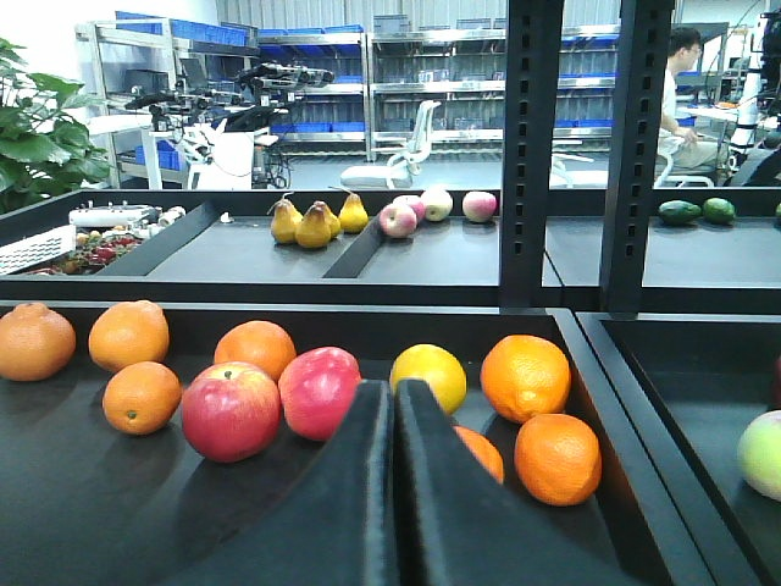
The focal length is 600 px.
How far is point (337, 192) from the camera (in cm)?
152.2
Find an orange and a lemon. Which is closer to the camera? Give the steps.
Orange: at (37, 336), depth ~ 73.7 cm
Lemon: at (430, 363), depth ~ 62.8 cm
Depths: 62.8 < 73.7
Closer to the camera: lemon
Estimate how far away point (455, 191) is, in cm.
150.4
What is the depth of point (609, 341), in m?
0.69
